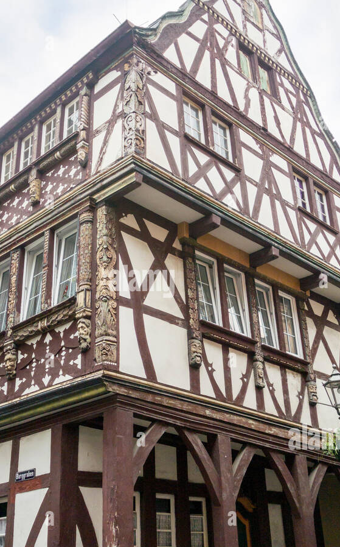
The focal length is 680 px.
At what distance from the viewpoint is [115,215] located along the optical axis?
34.0ft

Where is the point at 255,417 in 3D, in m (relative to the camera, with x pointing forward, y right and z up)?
(11.37, 1.44, -2.43)

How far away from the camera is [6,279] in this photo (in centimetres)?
1265

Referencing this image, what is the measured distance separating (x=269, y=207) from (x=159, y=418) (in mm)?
5564

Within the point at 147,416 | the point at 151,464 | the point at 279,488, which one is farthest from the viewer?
the point at 279,488

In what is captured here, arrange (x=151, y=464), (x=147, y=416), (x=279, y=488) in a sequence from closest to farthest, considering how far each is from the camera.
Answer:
(x=147, y=416)
(x=151, y=464)
(x=279, y=488)

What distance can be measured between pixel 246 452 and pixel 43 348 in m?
3.70

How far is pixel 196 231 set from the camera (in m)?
11.4

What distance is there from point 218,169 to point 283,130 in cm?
356

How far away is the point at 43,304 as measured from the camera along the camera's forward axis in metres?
10.8

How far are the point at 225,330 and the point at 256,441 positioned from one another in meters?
1.93

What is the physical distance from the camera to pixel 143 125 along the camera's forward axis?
1076 cm

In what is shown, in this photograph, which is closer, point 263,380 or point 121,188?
point 121,188

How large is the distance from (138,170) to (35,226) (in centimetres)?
266

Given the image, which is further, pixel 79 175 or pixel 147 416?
pixel 79 175

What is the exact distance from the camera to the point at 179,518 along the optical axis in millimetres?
11248

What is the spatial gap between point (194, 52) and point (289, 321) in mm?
5506

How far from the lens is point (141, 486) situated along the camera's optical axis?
10804 mm

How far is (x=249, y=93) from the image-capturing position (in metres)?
14.5

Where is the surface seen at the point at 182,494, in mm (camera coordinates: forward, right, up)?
(11464, 212, -3788)

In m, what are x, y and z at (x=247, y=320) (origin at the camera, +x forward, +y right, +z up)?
(12.29, 1.41, -0.84)

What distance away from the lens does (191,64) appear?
42.0ft

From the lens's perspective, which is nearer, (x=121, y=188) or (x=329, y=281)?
(x=121, y=188)
